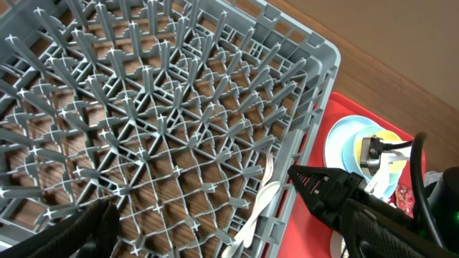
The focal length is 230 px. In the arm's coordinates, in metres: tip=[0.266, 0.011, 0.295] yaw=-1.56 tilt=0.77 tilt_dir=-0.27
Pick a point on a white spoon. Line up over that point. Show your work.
White spoon: pixel (267, 193)
Spot straight below the gripper: (180, 199)
Offset right in the image: about 0.129 m
Offset up in the image: about 0.010 m
Image right, in the arm's axes = (cos(yaw), sin(yaw)) = (cos(-1.56), sin(-1.56)) = (0.011, -1.000)
Image up, in the arm's axes = (-sin(yaw), cos(yaw)) = (1.000, 0.011)
Move = offset right * image right + offset up * image up = 0.129 * (0.011, -1.000) + 0.010 * (1.000, 0.011) = (0.011, -0.129) m
Target = tip + move = (0.266, 0.011) + (0.011, -0.129) = (0.277, -0.118) m
Length of the move = sqrt(0.011^2 + (-0.129)^2) = 0.129 m
Lined up before the move (within 0.02 m)? 0.129 >= 0.02, so no
